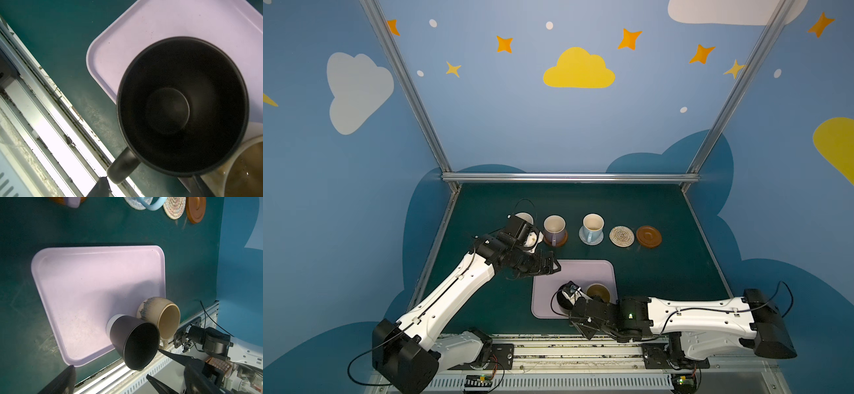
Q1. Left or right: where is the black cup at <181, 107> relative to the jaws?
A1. Right.

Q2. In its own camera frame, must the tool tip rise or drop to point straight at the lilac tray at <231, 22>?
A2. Up.

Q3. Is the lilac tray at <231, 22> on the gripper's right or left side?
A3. Right.

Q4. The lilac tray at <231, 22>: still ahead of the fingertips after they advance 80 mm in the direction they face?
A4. Yes.

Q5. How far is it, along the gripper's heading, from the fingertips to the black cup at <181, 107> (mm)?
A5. 105 mm.

